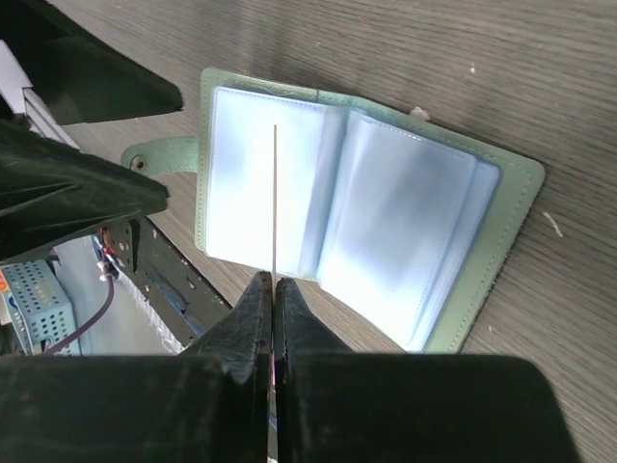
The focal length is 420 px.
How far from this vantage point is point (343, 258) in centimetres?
21.0

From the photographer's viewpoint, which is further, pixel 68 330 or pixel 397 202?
pixel 68 330

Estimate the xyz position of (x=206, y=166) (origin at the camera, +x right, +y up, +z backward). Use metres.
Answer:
(-0.052, 0.033, -0.210)

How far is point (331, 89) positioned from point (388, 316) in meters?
0.112

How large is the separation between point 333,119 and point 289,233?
6.3cm

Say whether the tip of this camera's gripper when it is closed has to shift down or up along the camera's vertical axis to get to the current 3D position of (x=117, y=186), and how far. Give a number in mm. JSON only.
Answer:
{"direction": "up", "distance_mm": 36}

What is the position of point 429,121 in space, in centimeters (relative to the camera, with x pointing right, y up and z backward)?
(4.8, 4.5, -17.1)

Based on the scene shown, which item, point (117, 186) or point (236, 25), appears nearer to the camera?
point (117, 186)

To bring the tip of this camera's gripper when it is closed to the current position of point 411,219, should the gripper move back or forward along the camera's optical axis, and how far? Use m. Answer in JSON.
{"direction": "forward", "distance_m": 0.029}

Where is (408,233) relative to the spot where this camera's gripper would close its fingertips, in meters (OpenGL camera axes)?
(0.054, 0.016, -0.032)

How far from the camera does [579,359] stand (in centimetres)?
15.4

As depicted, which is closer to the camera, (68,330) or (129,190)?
(129,190)

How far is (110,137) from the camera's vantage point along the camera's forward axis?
0.421 metres

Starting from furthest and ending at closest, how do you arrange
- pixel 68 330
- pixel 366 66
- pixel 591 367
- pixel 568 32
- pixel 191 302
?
pixel 68 330, pixel 191 302, pixel 366 66, pixel 591 367, pixel 568 32

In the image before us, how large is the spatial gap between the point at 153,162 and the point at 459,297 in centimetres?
16.6

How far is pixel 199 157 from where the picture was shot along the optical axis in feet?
0.703

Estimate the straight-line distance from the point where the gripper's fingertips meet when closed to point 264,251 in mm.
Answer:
76

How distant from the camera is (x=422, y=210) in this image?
0.173m

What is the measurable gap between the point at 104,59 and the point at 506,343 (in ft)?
0.755

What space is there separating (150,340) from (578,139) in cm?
46.9

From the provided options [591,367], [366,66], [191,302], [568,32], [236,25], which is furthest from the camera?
[191,302]

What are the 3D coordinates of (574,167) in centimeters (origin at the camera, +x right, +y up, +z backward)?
(8.6, 2.1, -14.0)

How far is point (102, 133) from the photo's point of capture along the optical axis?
1.429 ft

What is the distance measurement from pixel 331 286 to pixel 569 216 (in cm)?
11.4

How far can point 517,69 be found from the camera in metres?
0.143

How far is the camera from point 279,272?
0.229 m

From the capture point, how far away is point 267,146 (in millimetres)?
197
